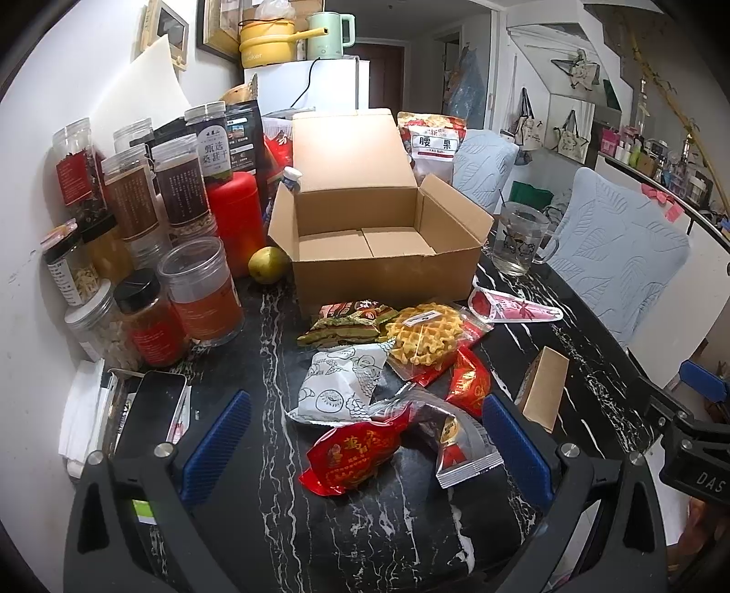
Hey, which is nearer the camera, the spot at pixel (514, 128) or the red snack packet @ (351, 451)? The red snack packet @ (351, 451).
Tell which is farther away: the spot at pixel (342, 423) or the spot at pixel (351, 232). The spot at pixel (351, 232).
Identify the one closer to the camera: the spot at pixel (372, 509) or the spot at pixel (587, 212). The spot at pixel (372, 509).
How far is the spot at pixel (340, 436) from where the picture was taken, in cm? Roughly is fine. 17 cm.
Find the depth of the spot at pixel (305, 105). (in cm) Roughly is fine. 89 cm.
